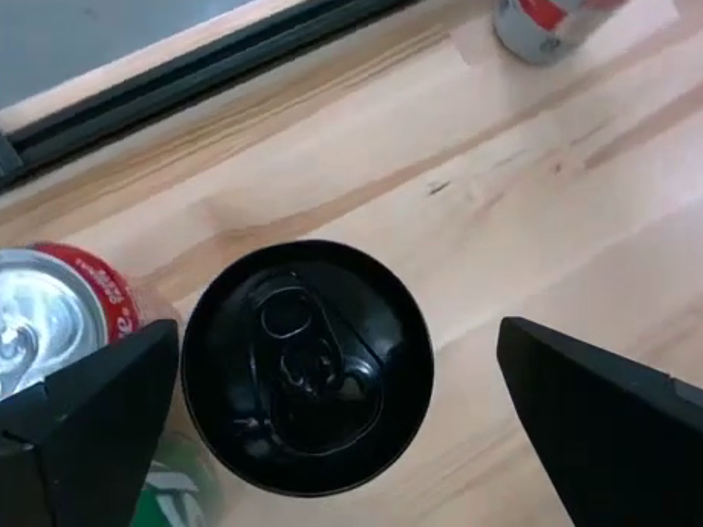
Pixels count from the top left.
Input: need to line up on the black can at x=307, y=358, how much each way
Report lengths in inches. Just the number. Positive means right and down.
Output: [-0.3, +0.3]
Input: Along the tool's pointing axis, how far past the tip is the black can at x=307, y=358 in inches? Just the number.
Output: 0.2
